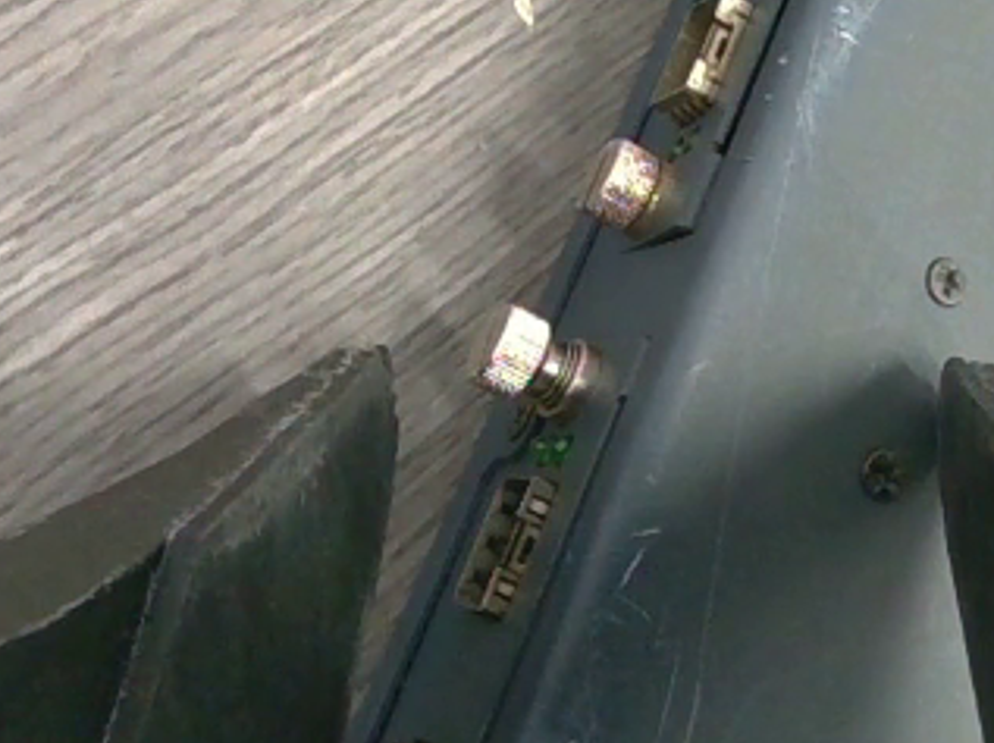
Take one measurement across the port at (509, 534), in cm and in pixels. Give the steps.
Real span ≈ 1.6 cm
Endpoints: (478, 613), (533, 476)
Span in pixels = √((533 - 478)² + (613 - 476)²) = 148 px
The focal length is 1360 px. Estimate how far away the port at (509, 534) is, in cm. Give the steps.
Distance from the camera = focal length × real span / span in pixels = 1360 × 1.6 / 148 = 14.7 cm
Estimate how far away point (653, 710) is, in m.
0.14
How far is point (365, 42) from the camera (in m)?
0.17
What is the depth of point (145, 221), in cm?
15.8
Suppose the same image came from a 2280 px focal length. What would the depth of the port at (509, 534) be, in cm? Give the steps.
Distance from the camera = focal length × real span / span in pixels = 2280 × 1.6 / 148 = 24.6 cm
